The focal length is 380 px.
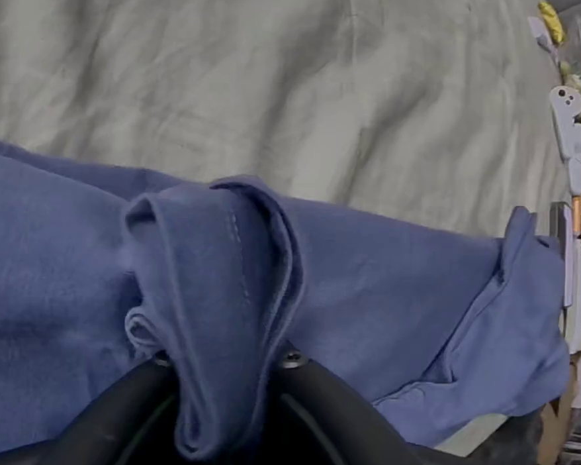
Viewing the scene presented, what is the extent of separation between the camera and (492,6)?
0.386 metres

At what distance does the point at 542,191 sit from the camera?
42.3cm

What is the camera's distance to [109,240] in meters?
0.094

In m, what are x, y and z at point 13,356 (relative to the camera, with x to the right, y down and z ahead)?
(-0.073, 0.038, 0.081)

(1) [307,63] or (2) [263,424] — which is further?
(1) [307,63]

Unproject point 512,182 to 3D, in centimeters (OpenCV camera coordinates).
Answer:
(22.3, -4.1, 33.7)

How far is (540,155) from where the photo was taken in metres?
0.436

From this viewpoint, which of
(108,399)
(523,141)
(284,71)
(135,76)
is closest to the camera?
(108,399)

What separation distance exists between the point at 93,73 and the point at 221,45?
51 mm

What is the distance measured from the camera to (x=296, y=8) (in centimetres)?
15.3

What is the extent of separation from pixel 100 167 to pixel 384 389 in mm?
151

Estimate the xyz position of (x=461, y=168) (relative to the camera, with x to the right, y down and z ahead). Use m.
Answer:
(0.124, -0.042, 0.254)

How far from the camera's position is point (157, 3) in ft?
0.361

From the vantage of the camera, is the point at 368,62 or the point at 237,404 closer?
the point at 237,404

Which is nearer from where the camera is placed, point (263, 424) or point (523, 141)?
point (263, 424)

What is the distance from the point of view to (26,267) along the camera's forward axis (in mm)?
81

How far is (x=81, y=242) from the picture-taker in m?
0.090

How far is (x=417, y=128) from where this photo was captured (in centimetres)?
21.5

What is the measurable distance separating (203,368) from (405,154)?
163mm

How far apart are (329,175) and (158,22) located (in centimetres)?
9.3

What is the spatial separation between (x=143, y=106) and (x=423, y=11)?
0.237 m

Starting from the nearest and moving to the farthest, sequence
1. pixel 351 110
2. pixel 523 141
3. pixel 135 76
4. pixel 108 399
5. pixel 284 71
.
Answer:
pixel 108 399
pixel 135 76
pixel 284 71
pixel 351 110
pixel 523 141

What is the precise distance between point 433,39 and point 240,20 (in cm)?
18.2
